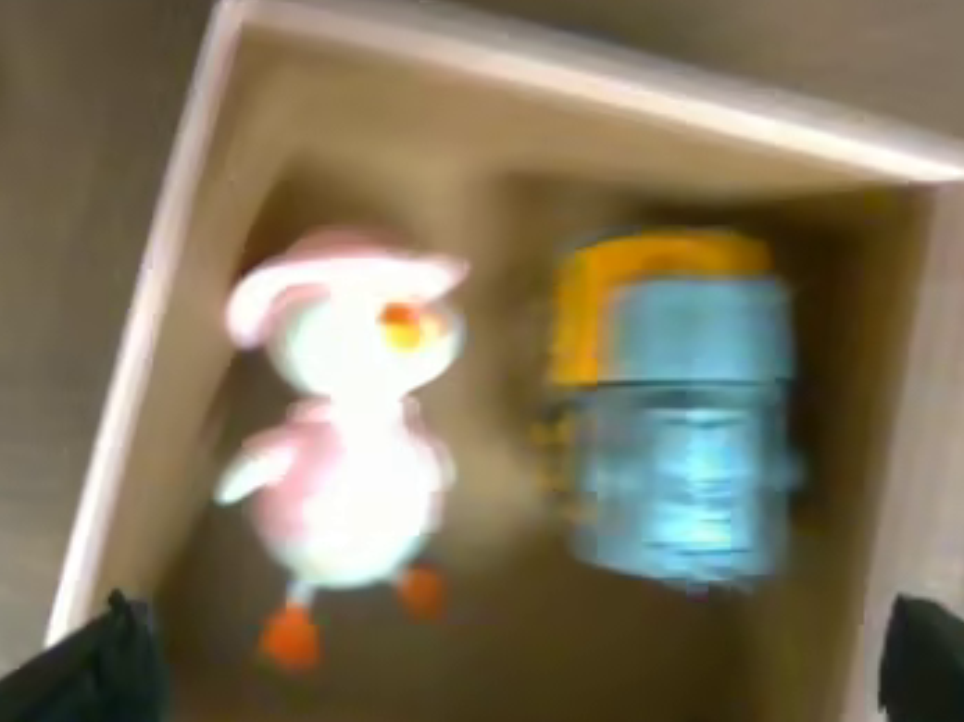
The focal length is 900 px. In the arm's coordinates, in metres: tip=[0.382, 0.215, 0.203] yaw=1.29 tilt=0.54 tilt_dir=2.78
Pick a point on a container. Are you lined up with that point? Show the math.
Container: at (187, 301)
Where the gripper would land: (472, 493)
Offset right in the picture ~ -0.073 m
Offset up in the picture ~ 0.054 m
Picture right, in the arm's axes = (cos(yaw), sin(yaw)) = (cos(1.29), sin(1.29)) = (0.277, 0.961)
Picture up, in the arm's axes = (-sin(yaw), cos(yaw)) = (-0.961, 0.277)
Move = offset right * picture right + offset up * picture up = -0.073 * (0.277, 0.961) + 0.054 * (-0.961, 0.277) = (-0.072, -0.055) m
New position = tip + move = (0.382, 0.215) + (-0.072, -0.055) = (0.310, 0.160) m
Distance to move = sqrt((-0.072)**2 + (-0.055)**2) = 0.091 m
Lined up (within 0.02 m)? 0.091 >= 0.02, so no
